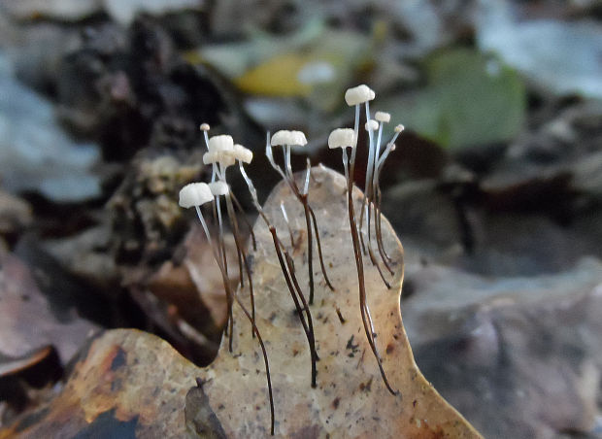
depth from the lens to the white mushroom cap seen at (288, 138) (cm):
9.5
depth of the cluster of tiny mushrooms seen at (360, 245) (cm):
10.1
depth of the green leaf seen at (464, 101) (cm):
17.0
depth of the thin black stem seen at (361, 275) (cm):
9.1
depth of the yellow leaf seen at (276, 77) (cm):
18.3
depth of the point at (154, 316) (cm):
11.8
